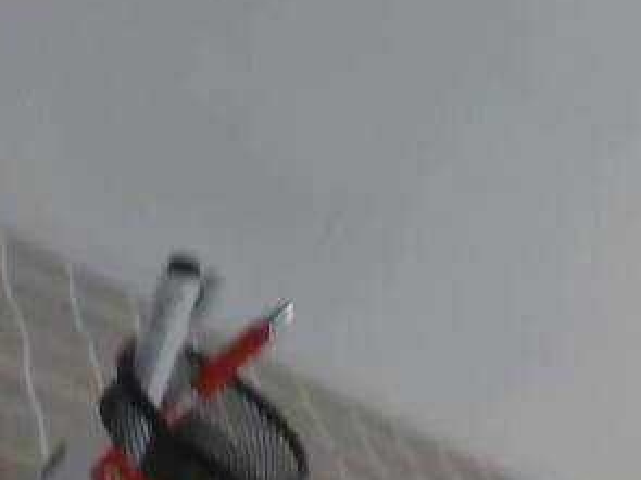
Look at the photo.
### Of the spot at (424, 409) and the spot at (183, 137), which is a longer way from the camera?
A) the spot at (183, 137)
B) the spot at (424, 409)
B) the spot at (424, 409)

### Distance from the spot at (320, 166) to the spot at (183, 137)?
A) 16.6 centimetres
B) 28.4 centimetres
C) 9.7 centimetres
D) 48.4 centimetres
C) 9.7 centimetres

### What is the distance between the camera and the spot at (320, 166)?
A) 54.5 centimetres
B) 89.3 centimetres
B) 89.3 centimetres

### Estimate the camera's range to the spot at (618, 311).
A) 101.7 centimetres
B) 65.1 centimetres
A) 101.7 centimetres

### I'm checking: the spot at (566, 209) further than 70 centimetres from the camera?
A) No
B) Yes
B) Yes

### What distance is the spot at (539, 144) from the camera at?
A) 55.9 centimetres
B) 154.8 centimetres
C) 257.8 centimetres
D) 93.0 centimetres
D) 93.0 centimetres

